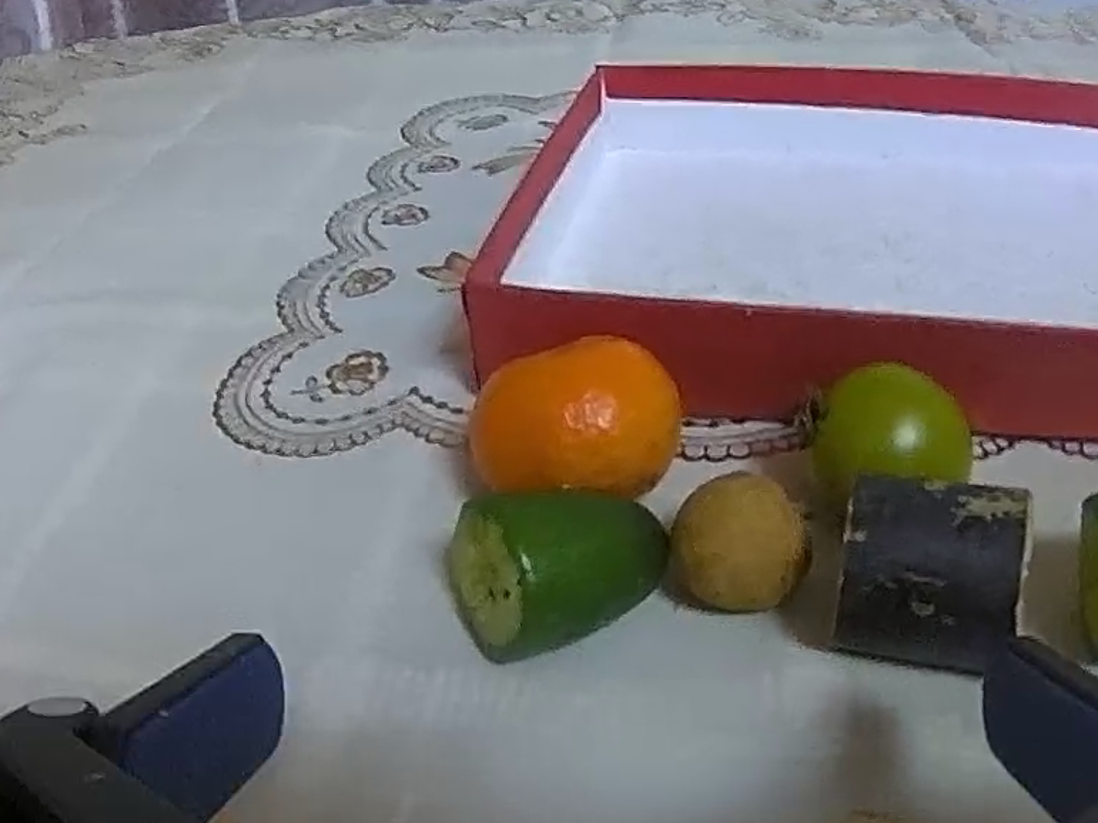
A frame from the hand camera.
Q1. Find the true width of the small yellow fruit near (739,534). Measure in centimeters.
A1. 2.6 centimeters.

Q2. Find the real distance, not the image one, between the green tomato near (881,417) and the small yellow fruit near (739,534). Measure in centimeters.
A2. 4.1 centimeters.

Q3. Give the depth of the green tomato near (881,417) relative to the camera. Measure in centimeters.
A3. 21.1 centimeters.

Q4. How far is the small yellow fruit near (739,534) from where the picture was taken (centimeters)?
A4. 19.3 centimeters.

